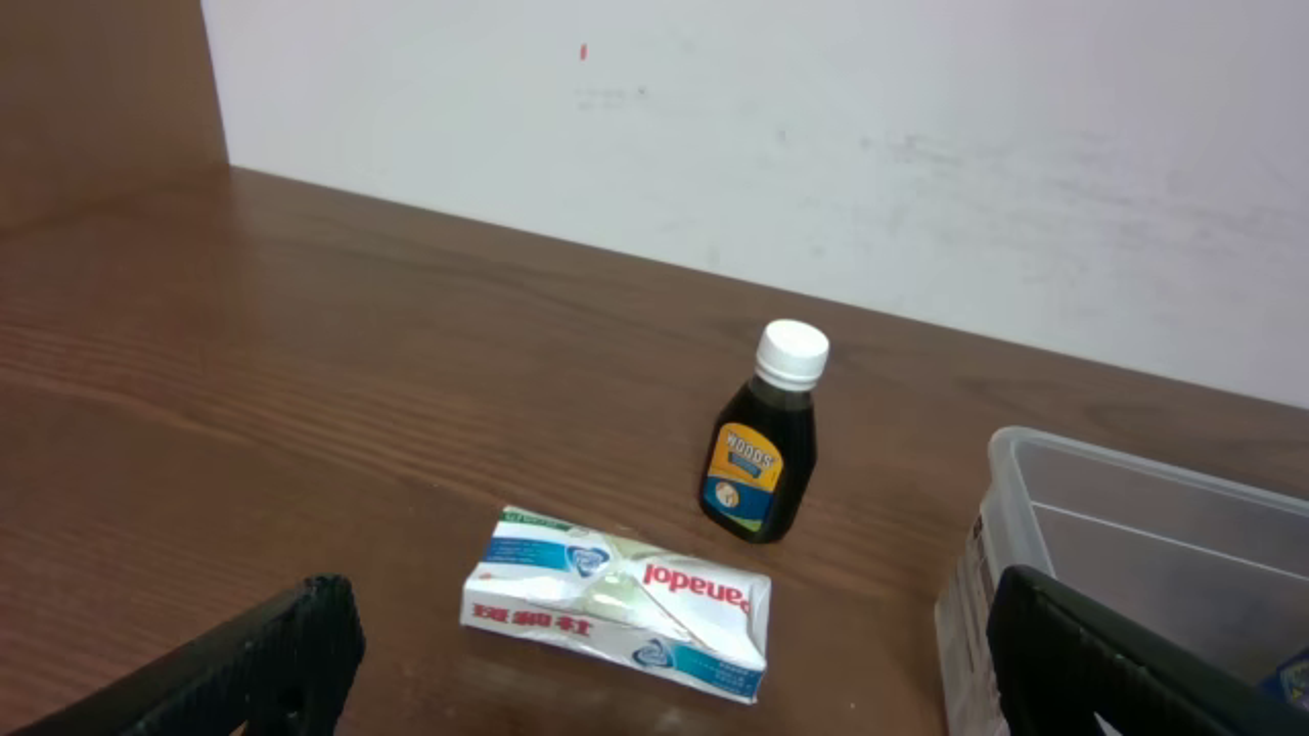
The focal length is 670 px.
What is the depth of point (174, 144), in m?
0.61
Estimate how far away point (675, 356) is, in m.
0.49
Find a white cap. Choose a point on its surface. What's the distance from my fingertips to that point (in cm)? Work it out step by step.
Where the fingertips would meet: at (653, 604), depth ~ 9.5 cm
White cap: at (788, 358), depth ~ 29.0 cm
Ahead = object depth - fingertip depth = 29.0 - 9.5 = 19.5 cm
Right of the fingertips ~ 5.7 cm
Down from the fingertips ~ -3.8 cm
Total distance = sqrt(ahead**2 + right**2 + down**2) = sqrt(19.5**2 + 5.7**2 + (-3.8)**2) = 20.7 cm
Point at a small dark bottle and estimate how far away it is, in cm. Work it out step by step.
Pixel: (761, 458)
Edges: (722, 411), (814, 447)
Span in pixels = sqrt((814 - 722)**2 + (447 - 411)**2) = 99 px
Real span ~ 4.6 cm
Depth = focal length * real span / span in pixels = 670 * 4.6 / 99 = 31.1 cm
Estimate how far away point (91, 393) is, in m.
0.36
